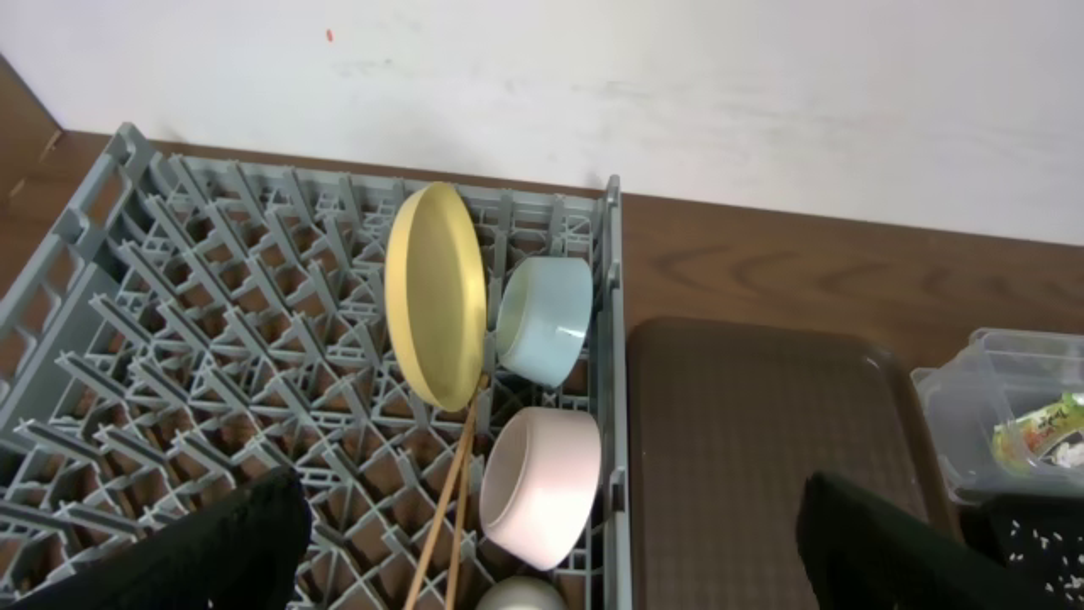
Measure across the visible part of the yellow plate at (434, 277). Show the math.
Real span ≈ 17.2 cm
Edges: (435, 183), (435, 404)
Span in the image = 404 - 183 = 221 px
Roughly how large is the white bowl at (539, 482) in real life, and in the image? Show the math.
Real span ≈ 10.4 cm
Edges: (517, 557), (562, 411)
Span in the image = √((562 - 517)² + (557 - 411)²) = 153 px
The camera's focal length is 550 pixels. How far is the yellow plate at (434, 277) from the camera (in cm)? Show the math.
Depth = focal length · real span / span in the image = 550 · 17.2 / 221 = 42.8 cm
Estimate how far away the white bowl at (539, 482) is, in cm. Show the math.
Depth = focal length · real span / span in the image = 550 · 10.4 / 153 = 37.4 cm
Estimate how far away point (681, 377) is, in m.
0.559
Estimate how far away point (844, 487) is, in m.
0.084
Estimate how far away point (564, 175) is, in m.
0.664
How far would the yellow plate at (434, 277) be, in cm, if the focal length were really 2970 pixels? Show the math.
Depth = focal length · real span / span in the image = 2970 · 17.2 / 221 = 231.1 cm
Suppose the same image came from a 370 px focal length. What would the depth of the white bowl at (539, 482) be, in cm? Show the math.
Depth = focal length · real span / span in the image = 370 · 10.4 / 153 = 25.2 cm
